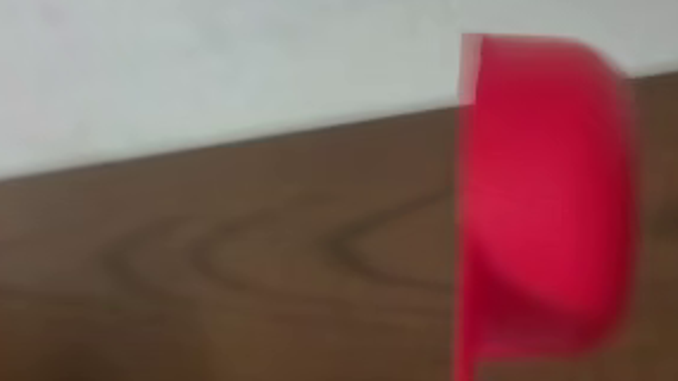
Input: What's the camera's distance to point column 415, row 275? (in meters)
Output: 0.420 meters
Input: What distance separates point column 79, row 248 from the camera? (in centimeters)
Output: 62.0 centimeters
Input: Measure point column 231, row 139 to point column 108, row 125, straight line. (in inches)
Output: 4.2 inches
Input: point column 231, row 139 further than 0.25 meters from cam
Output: yes
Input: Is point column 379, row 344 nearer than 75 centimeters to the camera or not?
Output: yes
